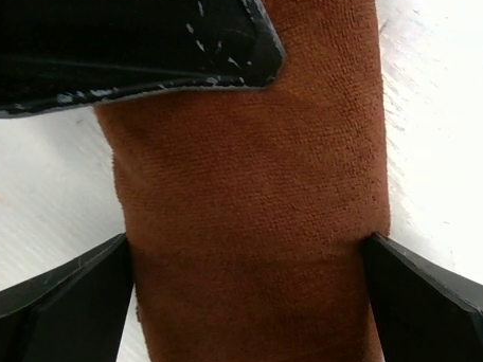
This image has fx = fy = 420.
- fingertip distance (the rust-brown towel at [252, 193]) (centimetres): 3.2
